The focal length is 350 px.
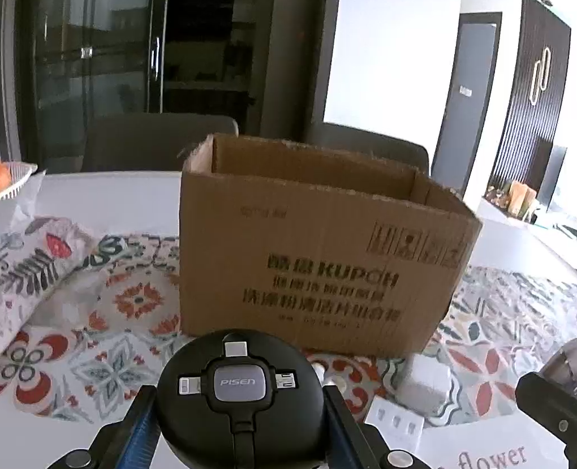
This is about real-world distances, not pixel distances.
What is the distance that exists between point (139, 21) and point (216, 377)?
1666 mm

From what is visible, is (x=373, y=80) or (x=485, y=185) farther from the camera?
(x=485, y=185)

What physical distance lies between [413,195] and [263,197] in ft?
0.698

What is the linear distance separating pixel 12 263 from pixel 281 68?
1578 millimetres

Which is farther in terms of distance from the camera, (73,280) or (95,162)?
(95,162)

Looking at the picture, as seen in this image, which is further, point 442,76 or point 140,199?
point 442,76

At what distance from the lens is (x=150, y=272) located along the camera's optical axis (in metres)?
0.368

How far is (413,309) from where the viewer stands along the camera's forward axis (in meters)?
0.275

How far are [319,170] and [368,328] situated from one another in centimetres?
16.9

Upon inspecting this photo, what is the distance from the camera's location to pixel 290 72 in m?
1.580

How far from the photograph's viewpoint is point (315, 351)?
0.301 meters

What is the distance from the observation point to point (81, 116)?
1.409m

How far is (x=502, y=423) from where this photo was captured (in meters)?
0.251

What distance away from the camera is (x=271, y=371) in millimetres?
100

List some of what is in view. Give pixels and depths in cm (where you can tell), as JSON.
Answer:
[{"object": "white charger block", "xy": [426, 382], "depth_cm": 25.1}, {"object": "round black PISEN cable reel", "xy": [241, 404]}, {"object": "silver case", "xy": [576, 362]}, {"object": "open cardboard box", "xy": [322, 260], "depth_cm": 25.4}, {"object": "fabric tissue pouch", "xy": [16, 271], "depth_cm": 25.2}, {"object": "small white card", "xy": [395, 424], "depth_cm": 22.4}]

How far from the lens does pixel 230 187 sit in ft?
0.741

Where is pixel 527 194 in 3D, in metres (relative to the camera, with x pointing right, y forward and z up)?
(1.863, 2.243, 0.412)

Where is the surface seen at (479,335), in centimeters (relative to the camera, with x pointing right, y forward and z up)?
(24.0, 36.9, -10.9)
